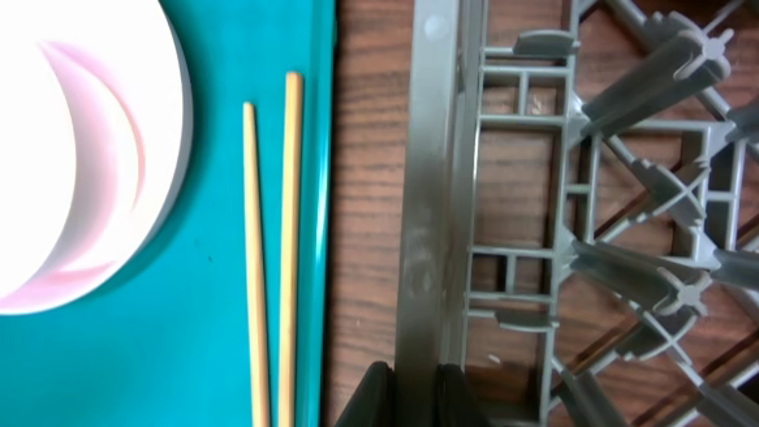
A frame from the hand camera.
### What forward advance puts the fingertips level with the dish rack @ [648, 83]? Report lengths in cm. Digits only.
6.8

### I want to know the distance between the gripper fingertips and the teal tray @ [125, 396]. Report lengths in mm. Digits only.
191

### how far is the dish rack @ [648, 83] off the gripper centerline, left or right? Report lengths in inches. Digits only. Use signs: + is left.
-2.9

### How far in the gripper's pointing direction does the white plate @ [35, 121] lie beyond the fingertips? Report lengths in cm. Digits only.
7.9

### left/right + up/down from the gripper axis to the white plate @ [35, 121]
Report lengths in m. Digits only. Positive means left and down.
[+0.135, -0.045]

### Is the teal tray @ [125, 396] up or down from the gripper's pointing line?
down

